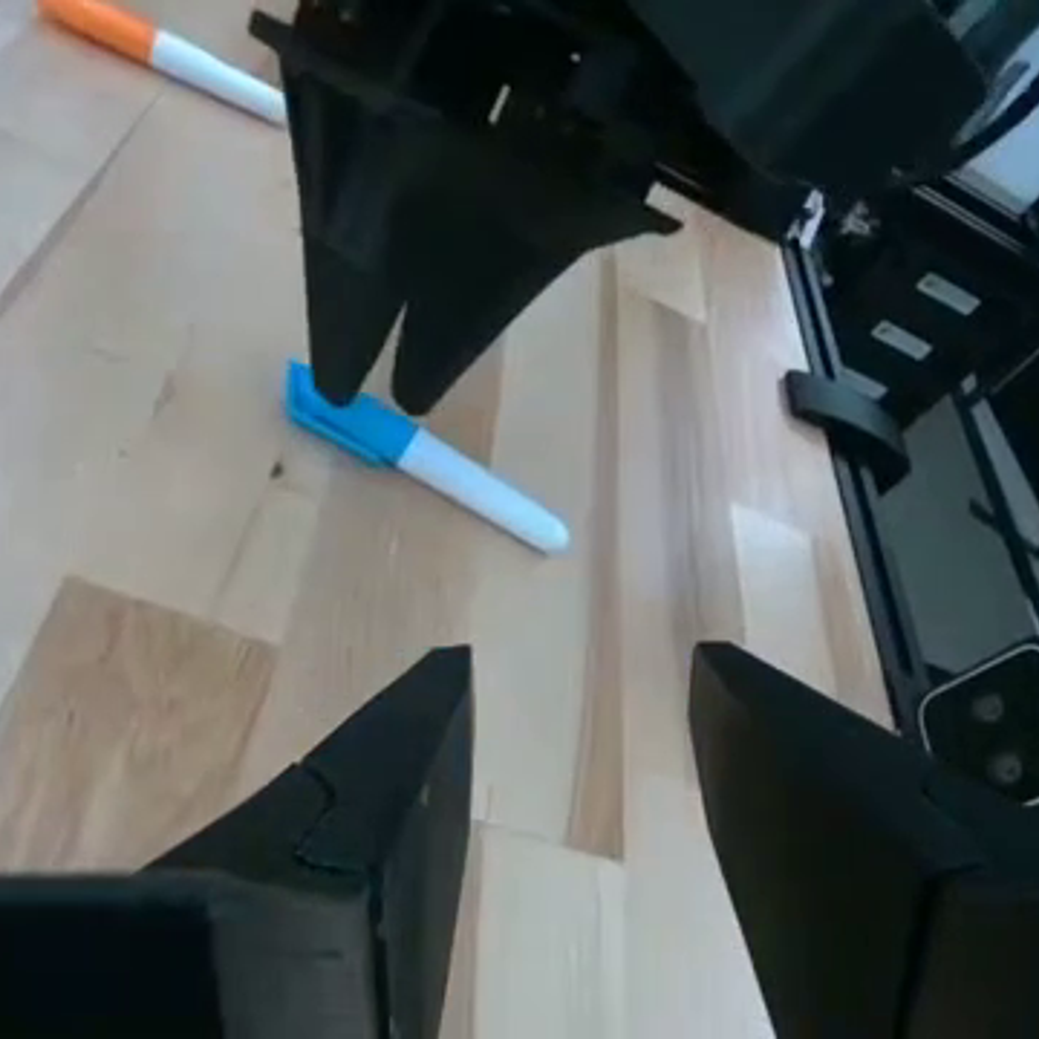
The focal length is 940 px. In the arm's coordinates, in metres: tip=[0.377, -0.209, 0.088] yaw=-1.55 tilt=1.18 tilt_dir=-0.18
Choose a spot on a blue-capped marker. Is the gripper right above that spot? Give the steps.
Blue-capped marker: pixel (379, 434)
Where the gripper would land: (340, 964)
Gap right in the picture ≈ -0.011 m, ignoring height (the point only appears right of the landing spot because of the viewpoint)
Gap up in the picture ≈ 0.127 m
Picture right, in the arm's axes = (cos(yaw), sin(yaw)) = (cos(-1.55), sin(-1.55)) = (0.021, -1.000)
Picture up, in the arm's axes = (-sin(yaw), cos(yaw)) = (1.000, 0.021)
Move = gap right * picture right + gap up * picture up = -0.011 * (0.021, -1.000) + 0.127 * (1.000, 0.021) = (0.127, 0.014) m
Goal = tip + move = (0.377, -0.209) + (0.127, 0.014) = (0.504, -0.195) m
Length of the move = sqrt(0.127^2 + 0.014^2) = 0.128 m
Lined up (within 0.02 m)? 0.128 >= 0.02, so no
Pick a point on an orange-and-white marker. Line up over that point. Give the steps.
Orange-and-white marker: pixel (174, 53)
Where the gripper would land: (340, 964)
Gap right in the picture ≈ -0.102 m
Gap up in the picture ≈ 0.270 m
Picture right, in the arm's axes = (cos(yaw), sin(yaw)) = (cos(-1.55), sin(-1.55)) = (0.021, -1.000)
Picture up, in the arm's axes = (-sin(yaw), cos(yaw)) = (1.000, 0.021)
Move = gap right * picture right + gap up * picture up = -0.102 * (0.021, -1.000) + 0.270 * (1.000, 0.021) = (0.268, 0.108) m
Goal = tip + move = (0.377, -0.209) + (0.268, 0.108) = (0.645, -0.101) m
Length of the move = sqrt(0.268^2 + 0.108^2) = 0.289 m
Lined up to begin with (within 0.02 m)? 0.289 >= 0.02, so no
